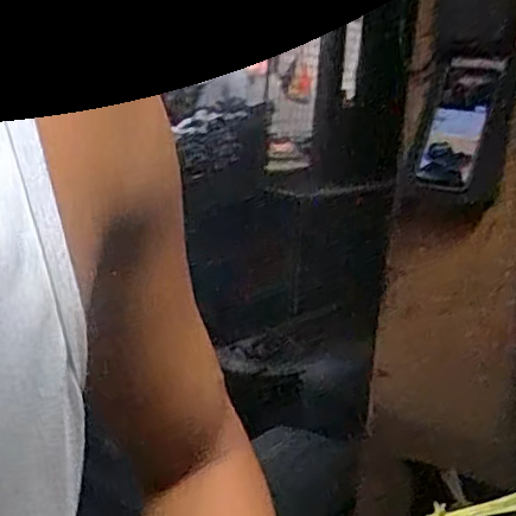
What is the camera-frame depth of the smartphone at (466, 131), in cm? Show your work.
Edge pixels: (480, 57), (436, 188)
Real span across the view ≈ 18.0 cm
Span in pixels = sqrt((480 - 436)^2 + (188 - 57)^2) = 138 px
Focal length ≈ 730 px
Distance = focal length * real span / span in pixels = 730 * 18.0 / 138 = 95.2 cm
